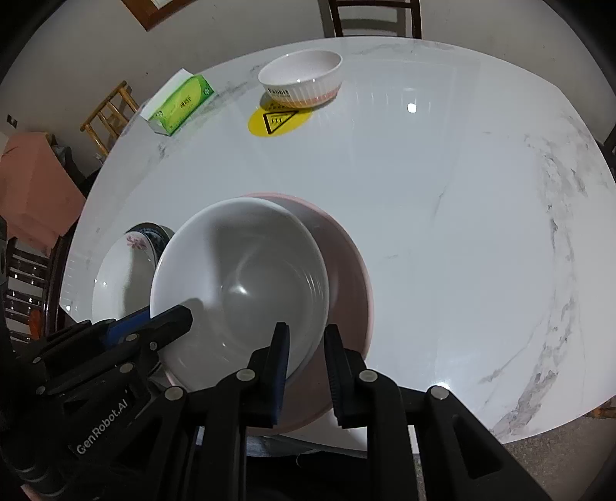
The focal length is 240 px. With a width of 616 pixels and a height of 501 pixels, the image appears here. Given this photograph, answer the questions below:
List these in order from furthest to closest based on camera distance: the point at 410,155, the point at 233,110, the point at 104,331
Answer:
the point at 233,110 > the point at 410,155 > the point at 104,331

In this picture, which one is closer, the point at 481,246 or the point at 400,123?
the point at 481,246

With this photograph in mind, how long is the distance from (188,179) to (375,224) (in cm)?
26.2

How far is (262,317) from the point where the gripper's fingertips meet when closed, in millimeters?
54

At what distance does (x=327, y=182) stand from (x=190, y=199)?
0.600 feet

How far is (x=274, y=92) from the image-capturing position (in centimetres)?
23.3

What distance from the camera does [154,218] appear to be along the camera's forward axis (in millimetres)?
295

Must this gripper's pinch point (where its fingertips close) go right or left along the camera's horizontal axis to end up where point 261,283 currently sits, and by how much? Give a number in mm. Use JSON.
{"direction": "left", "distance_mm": 33}

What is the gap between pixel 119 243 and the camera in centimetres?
24.9

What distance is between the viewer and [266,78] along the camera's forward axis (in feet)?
0.808

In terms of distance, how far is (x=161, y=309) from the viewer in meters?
0.135

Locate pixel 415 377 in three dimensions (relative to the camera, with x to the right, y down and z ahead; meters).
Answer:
(0.092, 0.092, 0.164)

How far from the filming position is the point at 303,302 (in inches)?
6.26

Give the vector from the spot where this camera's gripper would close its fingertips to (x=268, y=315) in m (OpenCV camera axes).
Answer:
(-0.028, 0.000, 0.043)

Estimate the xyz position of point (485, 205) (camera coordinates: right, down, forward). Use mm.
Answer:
(185, -62, 182)

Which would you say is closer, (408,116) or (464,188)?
(464,188)

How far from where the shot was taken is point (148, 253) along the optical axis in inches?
9.46

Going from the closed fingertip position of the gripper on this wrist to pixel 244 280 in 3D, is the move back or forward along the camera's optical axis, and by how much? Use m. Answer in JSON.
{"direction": "forward", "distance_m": 0.050}

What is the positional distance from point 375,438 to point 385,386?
0.023 meters

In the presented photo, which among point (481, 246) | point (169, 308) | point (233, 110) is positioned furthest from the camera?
point (233, 110)

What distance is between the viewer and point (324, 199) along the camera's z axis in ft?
0.748

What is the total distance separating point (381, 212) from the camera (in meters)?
0.209

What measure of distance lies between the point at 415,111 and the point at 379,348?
0.931ft

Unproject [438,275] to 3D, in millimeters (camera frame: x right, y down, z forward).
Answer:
(116, 8, 181)

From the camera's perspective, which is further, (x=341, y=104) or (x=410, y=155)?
(x=341, y=104)

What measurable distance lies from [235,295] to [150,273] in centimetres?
15.6
